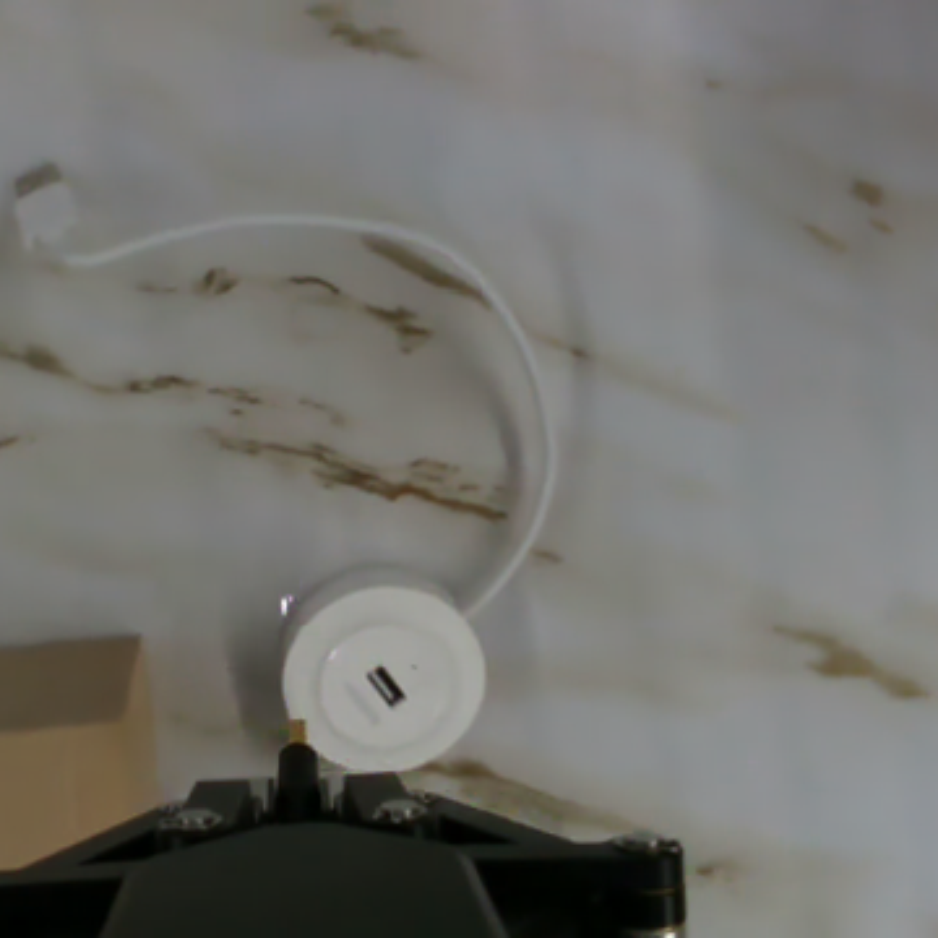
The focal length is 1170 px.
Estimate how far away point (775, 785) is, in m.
0.379
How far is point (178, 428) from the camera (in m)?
0.337
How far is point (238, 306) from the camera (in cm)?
33.0
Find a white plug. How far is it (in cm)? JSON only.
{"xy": [384, 660], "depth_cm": 33.7}
